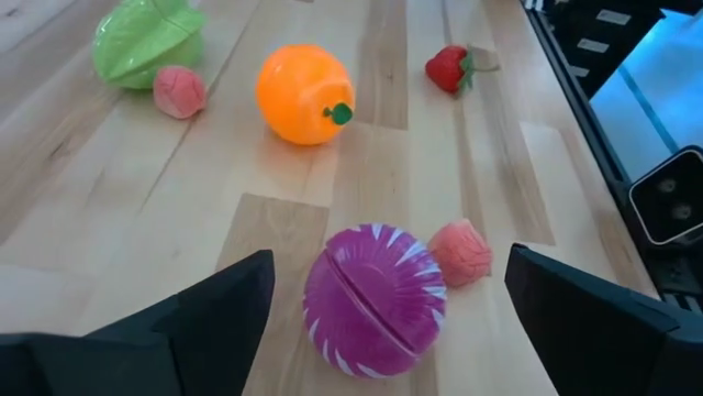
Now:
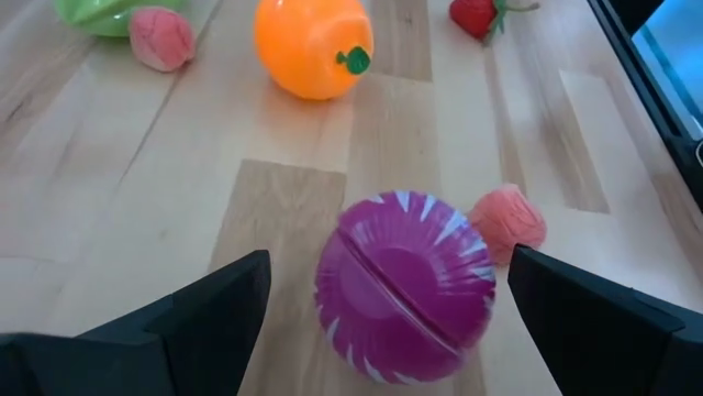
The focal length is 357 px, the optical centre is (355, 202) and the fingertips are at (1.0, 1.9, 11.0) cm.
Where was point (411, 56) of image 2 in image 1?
[390, 107]
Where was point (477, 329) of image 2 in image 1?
[428, 336]
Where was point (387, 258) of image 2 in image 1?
[359, 275]
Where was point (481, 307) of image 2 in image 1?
[432, 319]
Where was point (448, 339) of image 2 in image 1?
[405, 342]
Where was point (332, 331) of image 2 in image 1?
[313, 328]
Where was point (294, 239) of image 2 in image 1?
[282, 261]
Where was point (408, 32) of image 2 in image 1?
[388, 87]
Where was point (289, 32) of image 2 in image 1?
[284, 92]
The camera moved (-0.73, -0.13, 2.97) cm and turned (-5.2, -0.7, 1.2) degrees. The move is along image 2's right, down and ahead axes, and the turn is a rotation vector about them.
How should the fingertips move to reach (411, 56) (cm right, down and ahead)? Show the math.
Match in image 1: (390, 107)
Lens distortion: small
Without the rotation = (390, 107) rotated by (5.2, 0.7, -1.2) degrees = (393, 70)
Shift in x = 393 - 411 = -18 px
Pixels from centre = 393 - 355 = 38 px
Depth = (focal length * move right - pixels from centre * move ahead) / shift = (357 * (-0.73) - 38 * 2.97) / (-18) = (-260.61 - 112.86) / (-18) = -373.47 / (-18) = 20.7 cm
Right of the camera = (x - centre x) * depth / focal length = (411 - 355) * 20.7 / 357 = 3.2 cm
Down from the camera = (y - centre y) * depth / focal length = (56 - 202) * 20.7 / 357 = -8.5 cm
From the fingertips = (right, down, depth) - fingertips = (3.2, -8.5, 20.7) - (1.0, 1.9, 11.0) = (2.2, -10.4, 9.7) cm
Between the fingers? no
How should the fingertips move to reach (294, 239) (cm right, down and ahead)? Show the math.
Match in image 1: (282, 261)
Lens distortion: small, but there's too little parallax to triangulate reliably
Depth by eye ≈ 14.1 cm
Right of the camera = (x - centre x) * depth / focal length = (294 - 355) * 14.1 / 357 = -2.4 cm
Down from the camera = (y - centre y) * depth / focal length = (239 - 202) * 14.1 / 357 = 1.5 cm
From the fingertips = (right, down, depth) - fingertips = (-2.4, 1.5, 14.1) - (1.0, 1.9, 11.0) = (-3.4, -0.4, 3.1) cm
Between the fingers? no
